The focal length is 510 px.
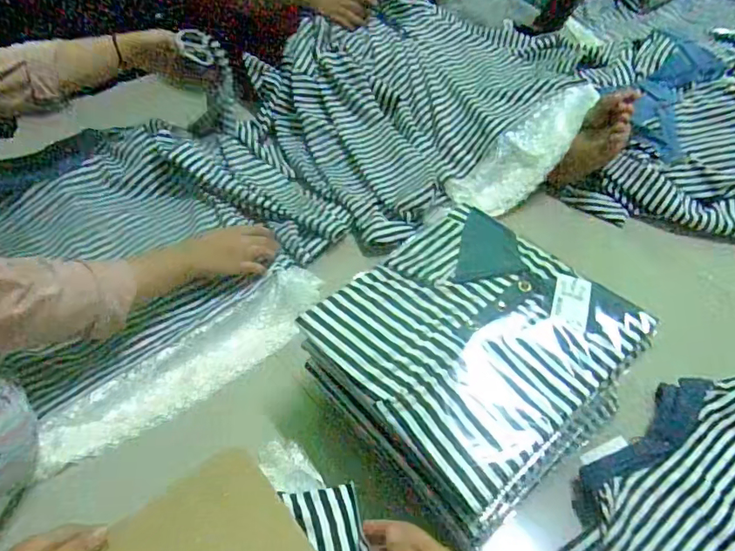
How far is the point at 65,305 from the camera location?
567mm

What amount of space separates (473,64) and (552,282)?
61.7cm

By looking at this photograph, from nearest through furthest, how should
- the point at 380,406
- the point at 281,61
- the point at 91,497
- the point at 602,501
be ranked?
the point at 380,406
the point at 602,501
the point at 91,497
the point at 281,61

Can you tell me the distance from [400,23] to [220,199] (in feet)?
1.710

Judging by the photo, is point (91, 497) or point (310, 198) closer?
point (91, 497)

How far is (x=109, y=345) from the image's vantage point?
2.188 feet

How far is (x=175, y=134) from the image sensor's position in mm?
907

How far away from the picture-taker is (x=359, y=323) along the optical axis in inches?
21.57

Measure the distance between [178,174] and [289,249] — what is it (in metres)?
0.243

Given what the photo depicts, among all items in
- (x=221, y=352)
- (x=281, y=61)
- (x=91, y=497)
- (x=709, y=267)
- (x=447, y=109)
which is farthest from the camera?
(x=281, y=61)

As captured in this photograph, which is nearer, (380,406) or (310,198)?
(380,406)

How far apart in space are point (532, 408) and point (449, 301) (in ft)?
0.446

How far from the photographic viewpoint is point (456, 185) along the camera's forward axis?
2.829 ft

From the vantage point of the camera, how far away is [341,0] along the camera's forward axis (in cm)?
100.9

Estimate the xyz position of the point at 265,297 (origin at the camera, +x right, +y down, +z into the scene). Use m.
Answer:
(-0.149, 0.033, 0.749)

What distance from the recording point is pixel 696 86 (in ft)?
3.013

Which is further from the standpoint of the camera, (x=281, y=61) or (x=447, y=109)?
(x=281, y=61)

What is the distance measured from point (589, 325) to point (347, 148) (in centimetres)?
58.6

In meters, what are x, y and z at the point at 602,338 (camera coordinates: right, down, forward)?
(0.232, 0.062, 0.503)

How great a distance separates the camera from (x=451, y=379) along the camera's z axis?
49.0cm

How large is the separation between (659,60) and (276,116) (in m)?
0.757

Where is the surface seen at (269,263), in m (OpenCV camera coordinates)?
(-0.146, -0.018, 0.767)

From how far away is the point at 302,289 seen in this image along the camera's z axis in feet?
2.542
